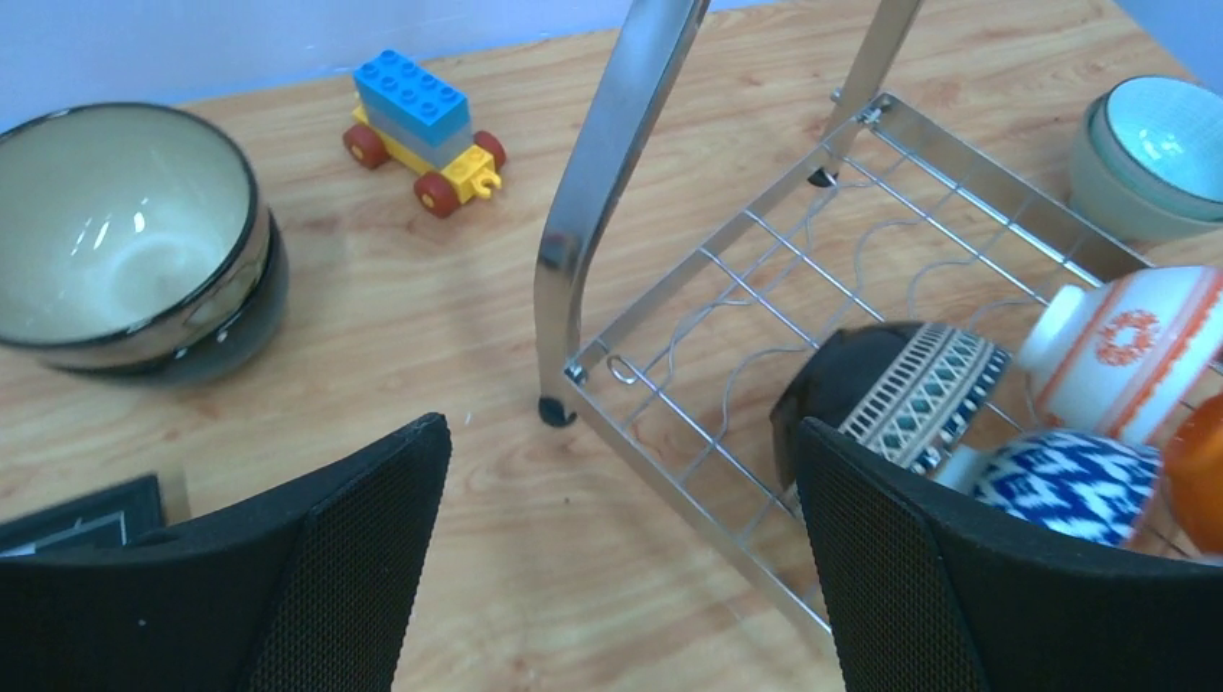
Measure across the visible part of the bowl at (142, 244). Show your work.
Physical size ≈ 13.3 cm
Edge pixels: (143, 104), (143, 379)
Apparent size = 379 − 104 = 275 px
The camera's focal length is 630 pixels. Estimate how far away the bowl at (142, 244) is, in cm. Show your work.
Distance = focal length × physical size ÷ apparent size = 630 × 13.3 ÷ 275 = 30.5 cm
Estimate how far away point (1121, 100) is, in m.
0.411
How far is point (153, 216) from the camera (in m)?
0.320
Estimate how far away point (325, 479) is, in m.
0.101
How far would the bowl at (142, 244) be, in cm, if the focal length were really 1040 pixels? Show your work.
Distance = focal length × physical size ÷ apparent size = 1040 × 13.3 ÷ 275 = 50.3 cm
